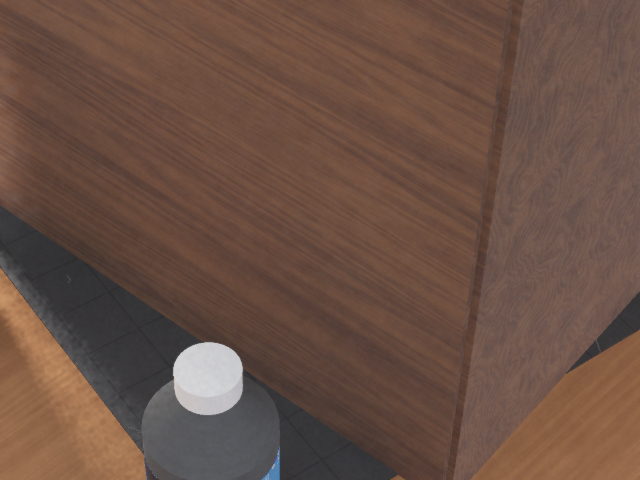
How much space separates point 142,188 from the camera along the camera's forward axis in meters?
0.819

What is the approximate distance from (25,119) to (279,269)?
0.179 m

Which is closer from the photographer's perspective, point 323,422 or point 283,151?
point 283,151

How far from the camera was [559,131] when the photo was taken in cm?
66.7

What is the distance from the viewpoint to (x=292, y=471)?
2.683ft

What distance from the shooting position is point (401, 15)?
0.612m

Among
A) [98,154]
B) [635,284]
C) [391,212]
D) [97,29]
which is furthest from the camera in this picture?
[635,284]

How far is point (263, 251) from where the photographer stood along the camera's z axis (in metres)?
0.778

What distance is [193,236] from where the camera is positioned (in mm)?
814

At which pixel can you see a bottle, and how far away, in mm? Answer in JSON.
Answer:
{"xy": [210, 422], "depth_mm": 696}

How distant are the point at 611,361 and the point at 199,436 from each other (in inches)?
10.85

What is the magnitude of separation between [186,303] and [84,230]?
7.7 centimetres

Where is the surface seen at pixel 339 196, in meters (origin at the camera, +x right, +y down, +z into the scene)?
(0.009, -0.019, 0.709)

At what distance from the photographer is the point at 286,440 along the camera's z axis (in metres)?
0.831

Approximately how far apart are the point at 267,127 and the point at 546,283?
6.11 inches

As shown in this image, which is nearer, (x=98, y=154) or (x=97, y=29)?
(x=97, y=29)

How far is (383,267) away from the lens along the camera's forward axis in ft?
2.358

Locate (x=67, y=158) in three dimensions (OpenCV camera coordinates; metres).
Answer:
(-0.135, -0.044, 0.853)
